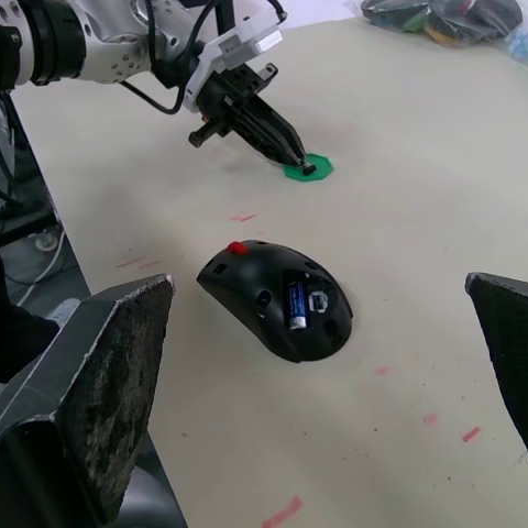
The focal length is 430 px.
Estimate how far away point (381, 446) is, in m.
0.207
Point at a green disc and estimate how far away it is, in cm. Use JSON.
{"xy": [323, 165], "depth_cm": 40.8}
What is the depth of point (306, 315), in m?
0.246
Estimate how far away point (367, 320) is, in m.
0.269
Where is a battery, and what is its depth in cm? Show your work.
Position in the image: (296, 290)
Endpoints: (296, 282), (297, 328)
Span in pixels = √((297 - 296)² + (328 - 282)²) = 46 px
True span ≈ 2.8 cm
Distance from the camera = focal length · true span / span in pixels = 430 · 2.8 / 46 = 26.2 cm
